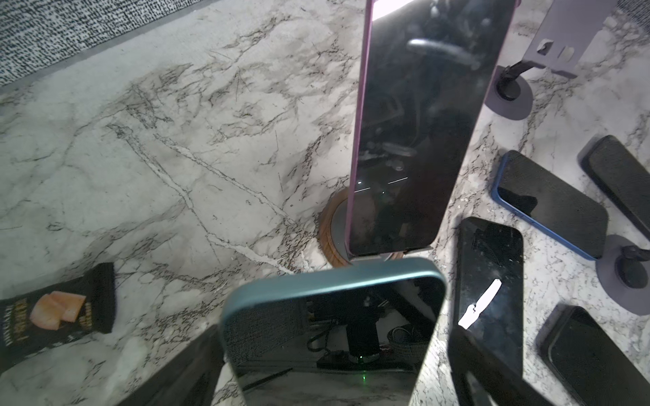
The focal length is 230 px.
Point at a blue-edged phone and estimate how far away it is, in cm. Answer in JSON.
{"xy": [326, 336], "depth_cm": 7.0}
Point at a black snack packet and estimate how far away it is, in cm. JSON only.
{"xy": [68, 313], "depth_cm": 16.8}
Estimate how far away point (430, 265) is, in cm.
7.0
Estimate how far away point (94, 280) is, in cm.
18.3
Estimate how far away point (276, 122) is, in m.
0.255
